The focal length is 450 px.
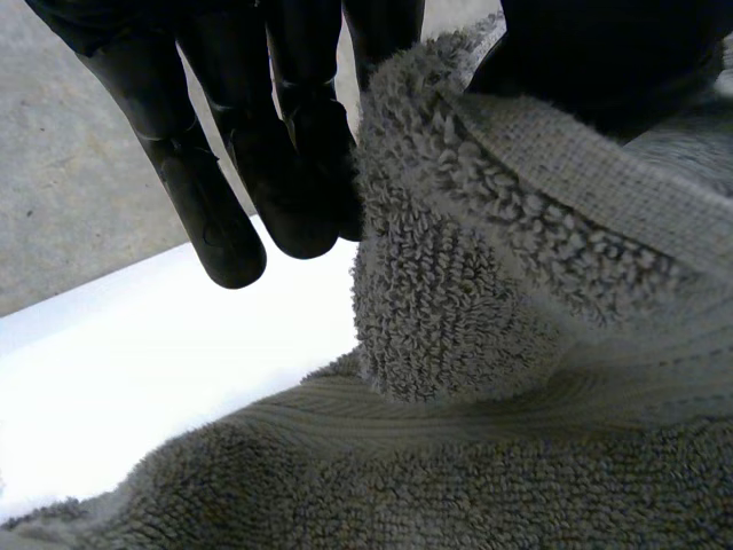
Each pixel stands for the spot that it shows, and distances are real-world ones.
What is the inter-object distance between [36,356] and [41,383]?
6.1 centimetres

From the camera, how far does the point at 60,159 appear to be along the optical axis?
526 millimetres

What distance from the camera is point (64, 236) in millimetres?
545

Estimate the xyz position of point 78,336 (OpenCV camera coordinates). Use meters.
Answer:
(-0.280, 0.056, 0.431)

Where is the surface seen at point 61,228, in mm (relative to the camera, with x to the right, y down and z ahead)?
(-372, -61, 541)

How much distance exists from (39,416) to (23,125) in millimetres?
354

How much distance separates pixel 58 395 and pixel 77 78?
1.242ft

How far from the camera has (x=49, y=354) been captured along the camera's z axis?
0.412 m

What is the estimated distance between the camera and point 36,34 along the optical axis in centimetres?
49.0

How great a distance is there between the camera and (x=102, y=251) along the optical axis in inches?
22.45

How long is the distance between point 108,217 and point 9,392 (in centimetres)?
26.3

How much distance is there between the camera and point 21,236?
521 mm

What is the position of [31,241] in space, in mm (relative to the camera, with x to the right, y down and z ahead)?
(-398, -45, 528)

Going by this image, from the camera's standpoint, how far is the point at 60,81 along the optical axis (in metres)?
0.510

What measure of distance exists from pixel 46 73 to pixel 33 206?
0.494 ft

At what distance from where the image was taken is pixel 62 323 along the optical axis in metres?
0.468

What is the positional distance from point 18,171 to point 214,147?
225mm

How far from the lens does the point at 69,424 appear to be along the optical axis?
1.031ft
